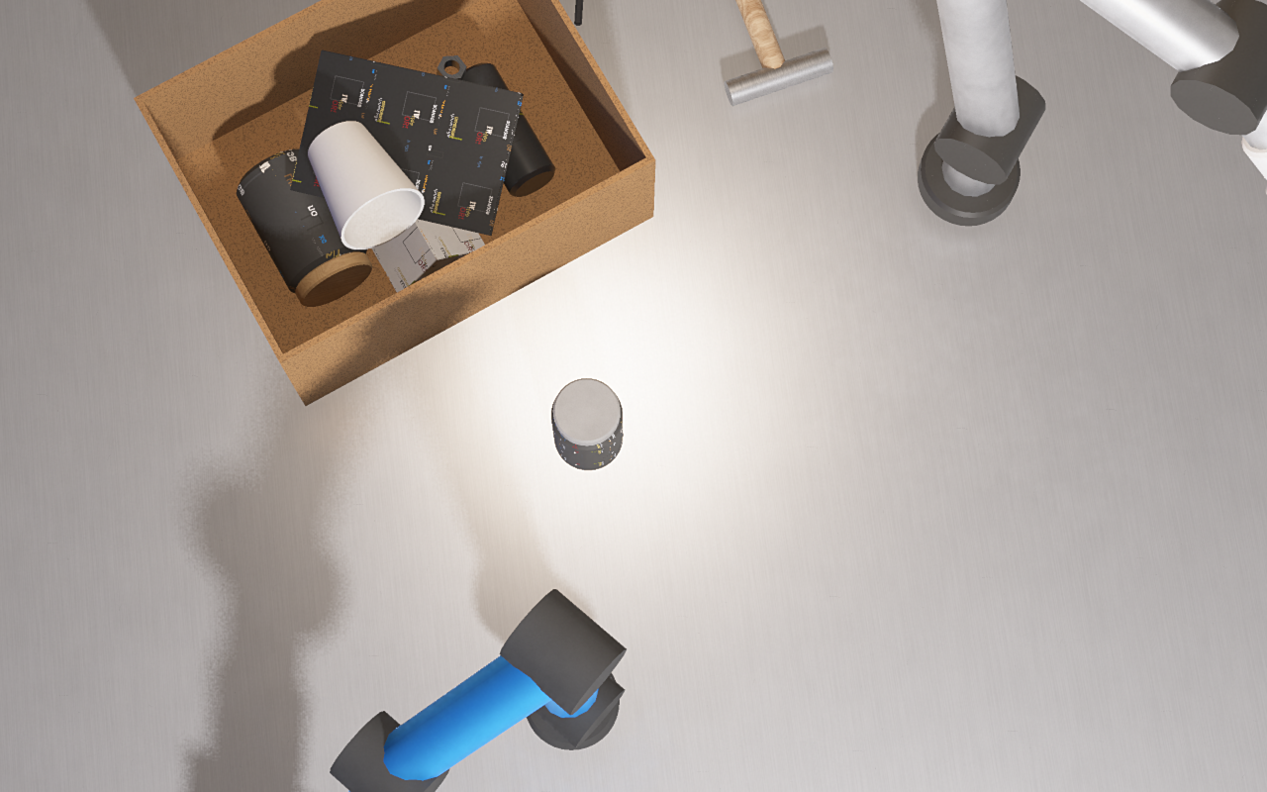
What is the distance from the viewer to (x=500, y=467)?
224.7 centimetres

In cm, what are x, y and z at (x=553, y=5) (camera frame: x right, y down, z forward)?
(-7.7, -37.5, 218.3)

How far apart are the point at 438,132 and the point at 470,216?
8.8cm

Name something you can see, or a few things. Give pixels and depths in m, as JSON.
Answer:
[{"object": "cup", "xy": [362, 186], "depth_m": 2.104}, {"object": "book", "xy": [420, 134], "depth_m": 2.189}]

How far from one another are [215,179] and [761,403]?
601 millimetres

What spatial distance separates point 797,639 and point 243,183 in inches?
27.70

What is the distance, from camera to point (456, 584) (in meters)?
2.22

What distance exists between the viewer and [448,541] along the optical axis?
7.313 ft

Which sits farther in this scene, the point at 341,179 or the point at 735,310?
the point at 735,310

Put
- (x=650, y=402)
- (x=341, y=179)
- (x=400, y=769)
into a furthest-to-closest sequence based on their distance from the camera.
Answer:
(x=650, y=402), (x=341, y=179), (x=400, y=769)

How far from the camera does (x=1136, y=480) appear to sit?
7.366 ft

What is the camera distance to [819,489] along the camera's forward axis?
7.356 feet

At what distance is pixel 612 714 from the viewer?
2154 mm

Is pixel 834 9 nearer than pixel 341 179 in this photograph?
No

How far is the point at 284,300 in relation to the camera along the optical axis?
7.493ft

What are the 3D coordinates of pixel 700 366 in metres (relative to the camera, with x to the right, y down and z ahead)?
(0.067, -0.029, 2.272)

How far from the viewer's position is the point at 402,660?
2.20 m

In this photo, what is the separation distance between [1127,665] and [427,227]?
2.631 feet
